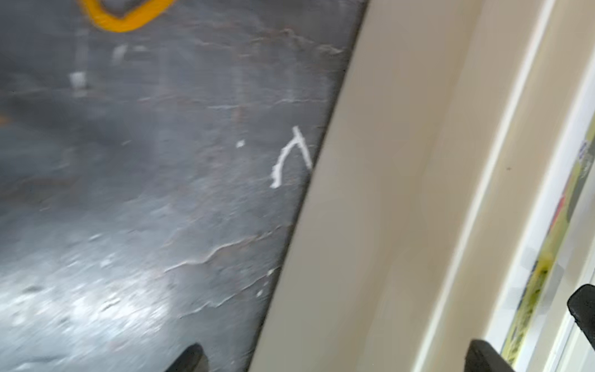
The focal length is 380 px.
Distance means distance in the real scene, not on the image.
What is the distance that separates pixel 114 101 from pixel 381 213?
0.092 metres

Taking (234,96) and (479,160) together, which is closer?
(479,160)

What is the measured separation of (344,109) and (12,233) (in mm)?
114

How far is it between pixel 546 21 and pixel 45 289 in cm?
16.4

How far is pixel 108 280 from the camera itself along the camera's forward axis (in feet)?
0.429

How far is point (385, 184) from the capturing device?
0.135 m

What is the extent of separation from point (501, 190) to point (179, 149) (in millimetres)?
103

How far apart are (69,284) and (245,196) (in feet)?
0.198

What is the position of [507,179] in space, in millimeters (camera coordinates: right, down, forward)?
(63, -2, 106)

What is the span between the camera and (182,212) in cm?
13.8

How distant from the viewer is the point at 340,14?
0.148 m

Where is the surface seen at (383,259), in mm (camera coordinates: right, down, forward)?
(31, 24, 131)

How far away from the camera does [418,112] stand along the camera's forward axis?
0.417ft

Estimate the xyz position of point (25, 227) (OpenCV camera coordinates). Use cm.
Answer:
(-7.4, 1.0, 11.2)

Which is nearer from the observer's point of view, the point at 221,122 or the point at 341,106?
the point at 221,122

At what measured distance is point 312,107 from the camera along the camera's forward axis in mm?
155

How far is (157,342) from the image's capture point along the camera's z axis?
0.491 ft

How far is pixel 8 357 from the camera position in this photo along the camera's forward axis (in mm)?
122

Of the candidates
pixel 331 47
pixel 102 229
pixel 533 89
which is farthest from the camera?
pixel 331 47

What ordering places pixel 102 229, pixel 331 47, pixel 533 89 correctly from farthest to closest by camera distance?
pixel 331 47 > pixel 102 229 > pixel 533 89

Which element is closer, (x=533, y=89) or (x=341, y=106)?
(x=533, y=89)

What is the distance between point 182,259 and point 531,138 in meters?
0.123

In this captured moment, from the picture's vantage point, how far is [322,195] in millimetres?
159
